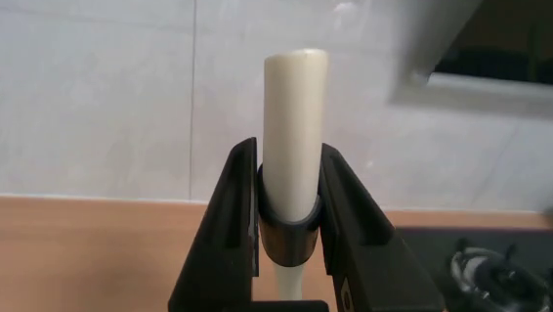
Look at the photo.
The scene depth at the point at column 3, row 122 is 0.62 metres.
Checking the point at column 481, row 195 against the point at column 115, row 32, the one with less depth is the point at column 115, row 32.
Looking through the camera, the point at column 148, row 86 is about 0.64 metres away.
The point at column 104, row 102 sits 0.64 metres from the camera.
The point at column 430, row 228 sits 0.84 metres from the camera.
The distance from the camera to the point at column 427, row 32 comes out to 0.67 metres.
